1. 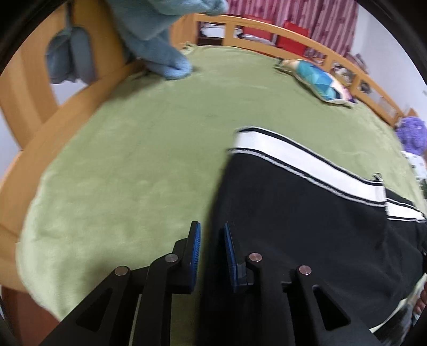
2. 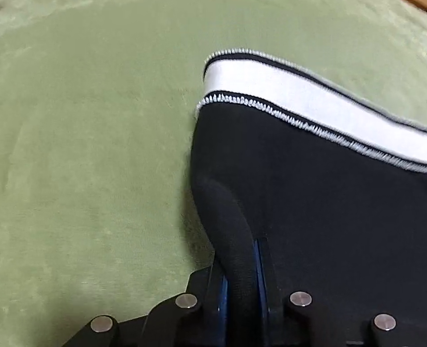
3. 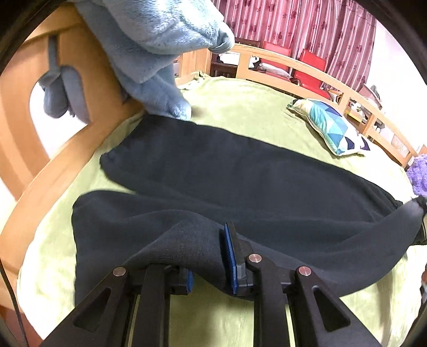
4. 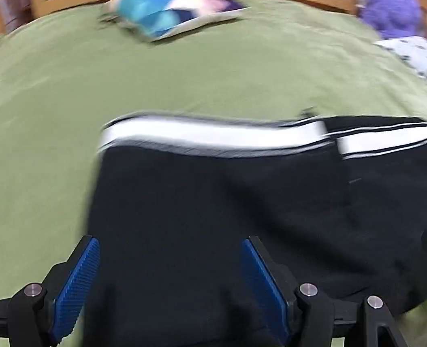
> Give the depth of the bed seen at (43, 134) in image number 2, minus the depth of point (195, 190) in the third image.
-8.7 cm
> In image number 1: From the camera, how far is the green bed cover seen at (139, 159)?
20.5 cm
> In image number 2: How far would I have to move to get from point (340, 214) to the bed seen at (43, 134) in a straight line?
21.3 cm
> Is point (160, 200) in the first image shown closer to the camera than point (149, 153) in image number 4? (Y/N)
Y
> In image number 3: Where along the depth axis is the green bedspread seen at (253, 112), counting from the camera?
54.3 cm
